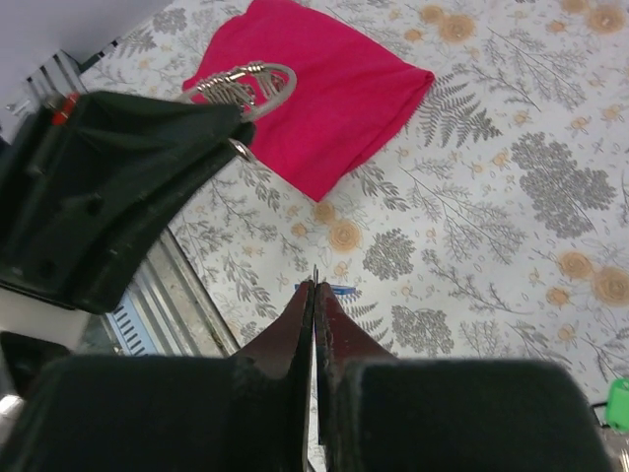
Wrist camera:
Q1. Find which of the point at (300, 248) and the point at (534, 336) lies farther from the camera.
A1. Comparing the point at (534, 336) and the point at (300, 248), the more distant object is the point at (300, 248).

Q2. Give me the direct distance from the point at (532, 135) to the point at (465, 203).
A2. Straight-line distance, the point at (532, 135) to the point at (465, 203): 4.5 in.

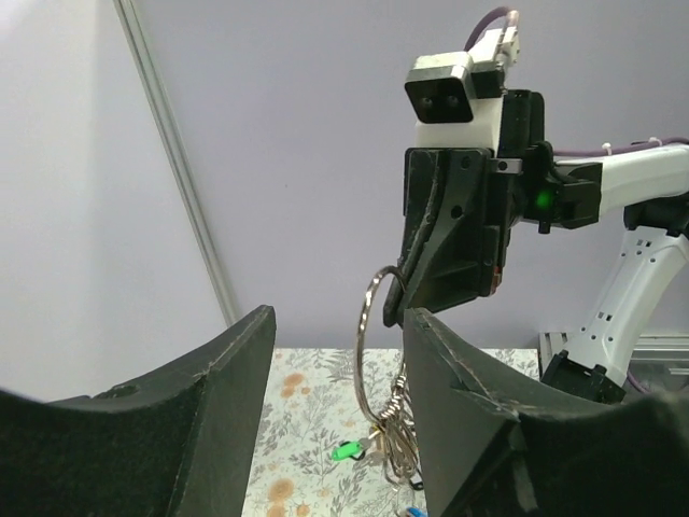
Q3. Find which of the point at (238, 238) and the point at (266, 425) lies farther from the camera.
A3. Comparing the point at (266, 425) and the point at (238, 238), the more distant object is the point at (238, 238).

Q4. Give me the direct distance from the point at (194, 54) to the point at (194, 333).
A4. Straight-line distance, the point at (194, 54) to the point at (194, 333): 24.1 in.

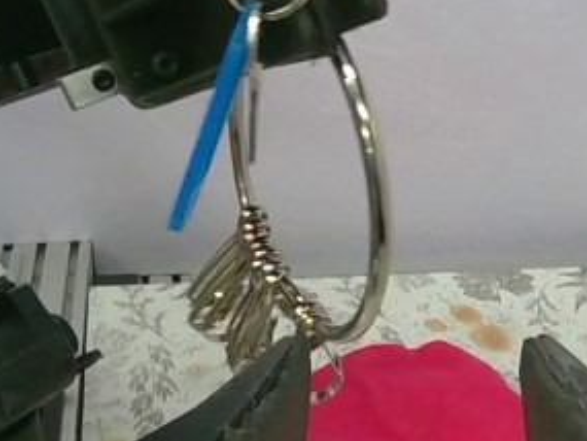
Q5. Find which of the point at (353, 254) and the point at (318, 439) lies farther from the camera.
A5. Comparing the point at (318, 439) and the point at (353, 254), the more distant object is the point at (353, 254).

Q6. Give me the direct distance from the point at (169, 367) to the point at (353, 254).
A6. Straight-line distance, the point at (169, 367) to the point at (353, 254): 11.0 in.

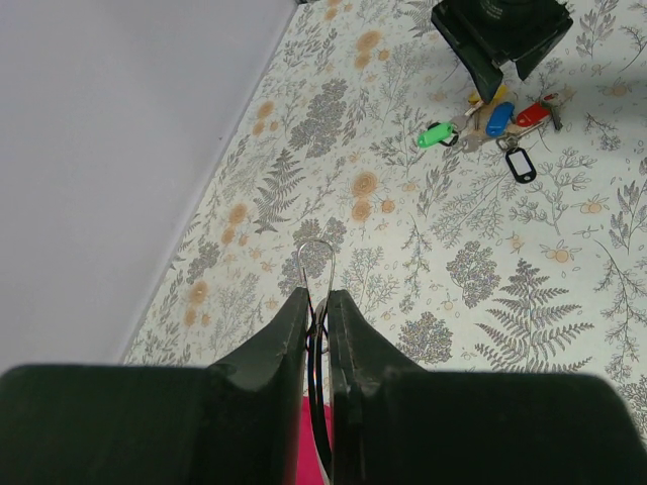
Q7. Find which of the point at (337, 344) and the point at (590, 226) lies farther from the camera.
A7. Comparing the point at (590, 226) and the point at (337, 344), the more distant object is the point at (590, 226).

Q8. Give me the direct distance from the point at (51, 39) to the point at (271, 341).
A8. Straight-line distance, the point at (51, 39) to the point at (271, 341): 25.8 in.

